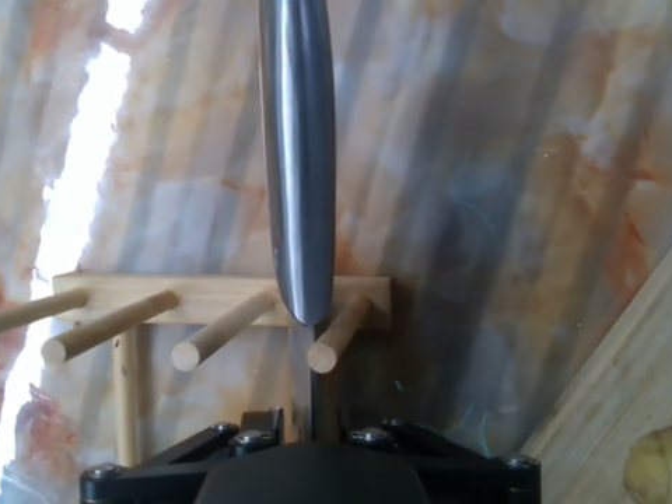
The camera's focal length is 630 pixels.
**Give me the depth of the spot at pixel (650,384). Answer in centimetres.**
25.2 centimetres

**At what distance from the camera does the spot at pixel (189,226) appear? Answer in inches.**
11.5 inches

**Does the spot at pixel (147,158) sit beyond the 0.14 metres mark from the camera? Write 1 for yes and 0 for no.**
1

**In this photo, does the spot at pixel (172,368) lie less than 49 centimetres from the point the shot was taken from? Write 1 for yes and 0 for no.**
1

